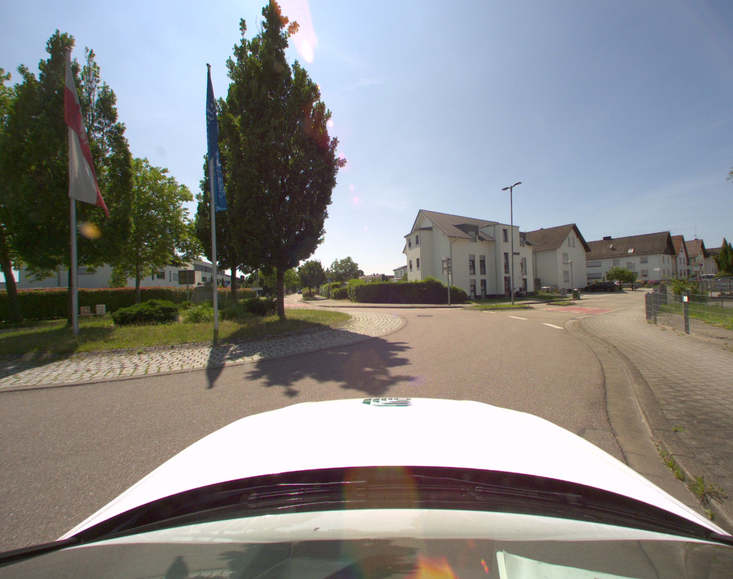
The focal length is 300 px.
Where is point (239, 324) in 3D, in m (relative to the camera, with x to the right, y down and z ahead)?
(-4.15, 1.13, 10.15)

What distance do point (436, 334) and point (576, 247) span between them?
50.0m

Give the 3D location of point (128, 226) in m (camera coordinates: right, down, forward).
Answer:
(-8.43, -2.22, 11.14)

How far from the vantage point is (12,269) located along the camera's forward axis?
2009 cm

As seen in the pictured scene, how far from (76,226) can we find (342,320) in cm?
900

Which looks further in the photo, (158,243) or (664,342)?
(158,243)

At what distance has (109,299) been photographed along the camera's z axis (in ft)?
99.7

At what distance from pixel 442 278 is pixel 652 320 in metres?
23.1

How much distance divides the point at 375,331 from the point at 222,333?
442cm

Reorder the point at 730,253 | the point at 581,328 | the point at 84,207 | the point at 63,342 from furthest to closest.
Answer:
the point at 730,253, the point at 84,207, the point at 581,328, the point at 63,342

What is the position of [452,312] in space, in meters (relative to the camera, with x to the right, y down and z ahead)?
(4.70, 1.22, 15.87)

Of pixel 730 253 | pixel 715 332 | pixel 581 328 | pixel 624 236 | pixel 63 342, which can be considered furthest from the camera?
pixel 624 236

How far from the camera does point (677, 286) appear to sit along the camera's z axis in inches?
694

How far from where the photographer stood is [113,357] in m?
6.65

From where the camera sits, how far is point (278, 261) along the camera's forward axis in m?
10.4

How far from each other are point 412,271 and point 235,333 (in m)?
31.5

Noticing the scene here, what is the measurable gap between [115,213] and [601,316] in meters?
21.0

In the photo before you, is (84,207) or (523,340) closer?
(523,340)

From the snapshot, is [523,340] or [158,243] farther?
[158,243]

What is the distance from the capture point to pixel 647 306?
10706 mm

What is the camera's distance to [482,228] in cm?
3548

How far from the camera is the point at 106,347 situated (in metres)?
7.38

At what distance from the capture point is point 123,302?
1228 inches
